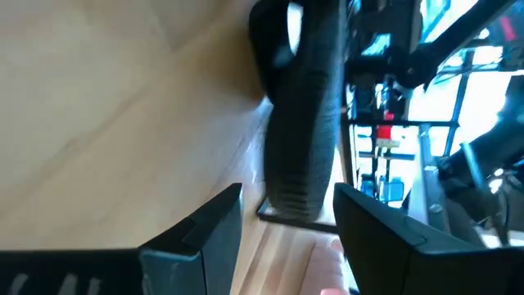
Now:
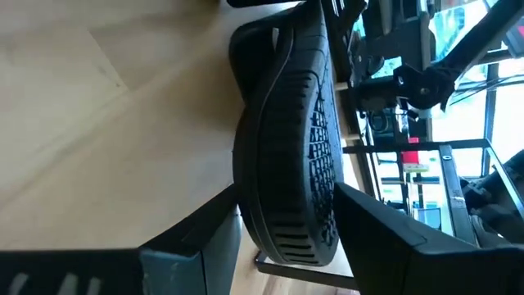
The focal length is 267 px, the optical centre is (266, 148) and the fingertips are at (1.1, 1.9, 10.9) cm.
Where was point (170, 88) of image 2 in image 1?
[201, 53]
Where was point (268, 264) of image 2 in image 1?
[267, 215]
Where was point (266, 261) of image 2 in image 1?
[266, 213]
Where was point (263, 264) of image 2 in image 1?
[263, 215]
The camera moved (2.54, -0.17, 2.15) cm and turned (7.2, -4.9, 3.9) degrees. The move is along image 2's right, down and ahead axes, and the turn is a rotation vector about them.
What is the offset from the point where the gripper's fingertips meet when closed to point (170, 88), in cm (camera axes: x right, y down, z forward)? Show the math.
Same point in image 1: (201, 53)
Lens distortion: small
With the camera's turn undone = (201, 53) rotated by (-7.2, 4.9, -3.9) degrees = (222, 94)
Shift in x = 222 - 170 = 52 px
Pixels from centre = 222 - 266 = -44 px
Depth = (focal length · move right - pixels from centre · move ahead) / shift = (267 · 2.54 - (-44) · 2.15) / 52 = (678.18 - (-94.6)) / 52 = 772.78 / 52 = 14.9 cm
Right of the camera = (x - centre x) · depth / focal length = (170 - 266) · 14.9 / 267 = -5.4 cm
Down from the camera = (y - centre y) · depth / focal length = (88 - 148) · 14.9 / 267 = -3.3 cm
Offset = (right, down, depth) - fingertips = (-5.4, -3.3, 14.9) - (1.1, 1.9, 10.9) = (-6.5, -5.2, 4.0) cm
Between the fingers? no
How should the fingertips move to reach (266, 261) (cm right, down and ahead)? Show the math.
Same point in image 1: (266, 213)
Lens distortion: small
With the camera's turn undone = (266, 213) rotated by (-7.2, 4.9, -3.9) degrees = (295, 249)
Shift in x = 295 - 266 = 29 px
Pixels from centre = 295 - 266 = 29 px
Depth = (focal length · move right - pixels from centre · move ahead) / shift = (267 · 2.54 - 29 · 2.15) / 29 = (678.18 - 62.35) / 29 = 615.83 / 29 = 21.2 cm
Right of the camera = (x - centre x) · depth / focal length = (266 - 266) · 21.2 / 267 = 0.0 cm
Down from the camera = (y - centre y) · depth / focal length = (261 - 148) · 21.2 / 267 = 9.0 cm
Offset = (right, down, depth) - fingertips = (0.0, 9.0, 21.2) - (1.1, 1.9, 10.9) = (-1.1, 7.1, 10.3) cm
Between the fingers? no
